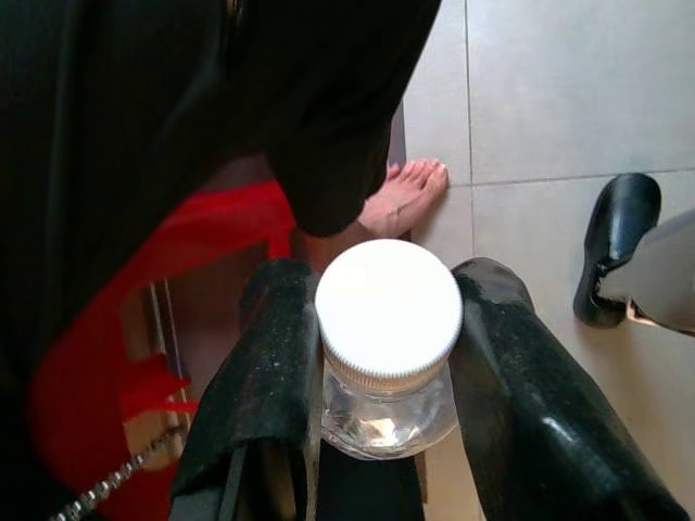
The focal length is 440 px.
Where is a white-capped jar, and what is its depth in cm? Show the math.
Location: (389, 308)
Opposite edges: (324, 349), (450, 349)
Size in the image = 450 - 324 = 126 px
True size: about 2.2 cm
Distance from the camera = focal length * true size / size in the image = 440 * 2.2 / 126 = 7.7 cm
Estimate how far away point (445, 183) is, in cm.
61.9
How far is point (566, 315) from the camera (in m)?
0.620
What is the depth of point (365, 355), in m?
0.075
